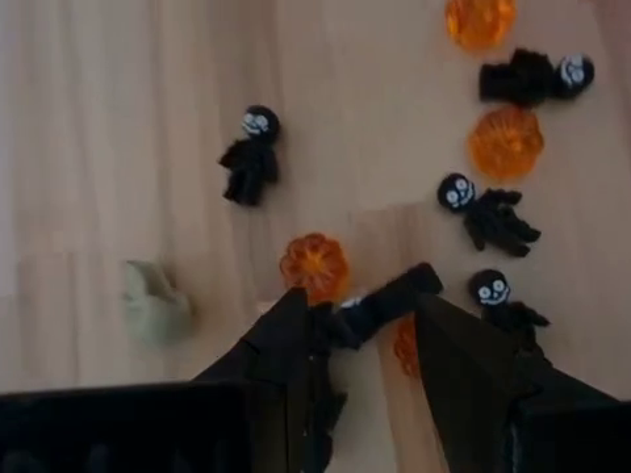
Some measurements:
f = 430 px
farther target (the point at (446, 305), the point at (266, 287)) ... The point at (266, 287).
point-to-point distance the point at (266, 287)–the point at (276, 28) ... 4 in.
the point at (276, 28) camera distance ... 7 in.
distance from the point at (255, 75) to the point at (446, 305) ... 5 in.
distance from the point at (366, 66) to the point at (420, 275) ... 3 in.
